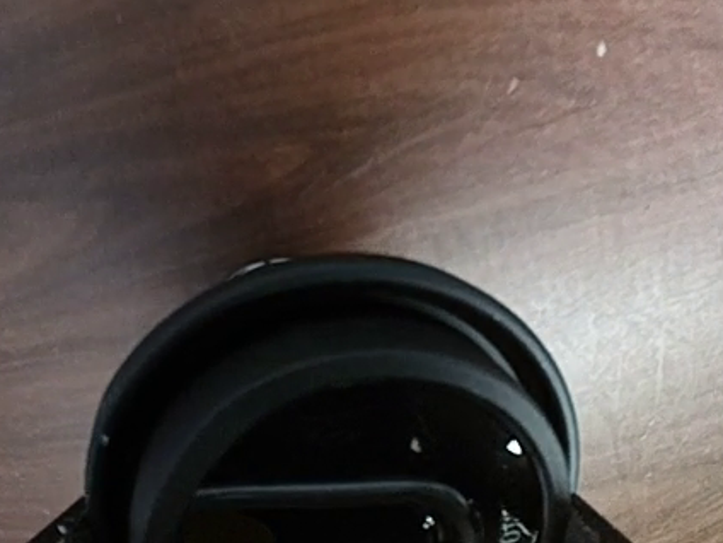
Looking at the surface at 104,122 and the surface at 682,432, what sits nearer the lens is the surface at 104,122.
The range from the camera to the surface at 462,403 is 8cm.
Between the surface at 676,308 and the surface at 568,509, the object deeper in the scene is the surface at 676,308.
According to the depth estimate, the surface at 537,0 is 18cm from the camera.
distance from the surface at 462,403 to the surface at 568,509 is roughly 3cm
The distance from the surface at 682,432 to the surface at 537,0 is 20cm.
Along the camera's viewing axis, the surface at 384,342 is 8cm out.
